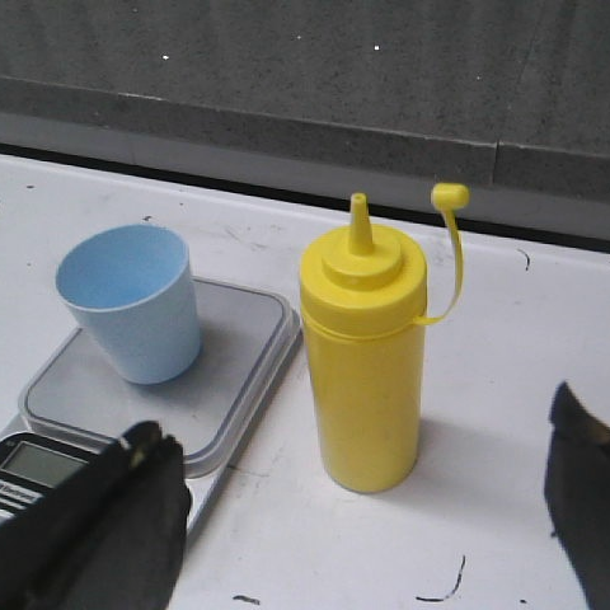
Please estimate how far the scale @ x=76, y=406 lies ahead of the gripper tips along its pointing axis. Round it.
0.25 meters.
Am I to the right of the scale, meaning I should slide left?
Yes.
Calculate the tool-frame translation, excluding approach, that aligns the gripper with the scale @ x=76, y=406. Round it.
Left: 0.18 meters and down: 0.14 meters.
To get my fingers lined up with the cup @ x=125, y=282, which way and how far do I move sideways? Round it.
Left: 0.15 meters.
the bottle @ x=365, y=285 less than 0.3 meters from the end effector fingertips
Yes.
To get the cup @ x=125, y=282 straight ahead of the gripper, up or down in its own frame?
Down.
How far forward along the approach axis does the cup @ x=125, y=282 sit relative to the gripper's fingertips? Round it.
0.28 meters.
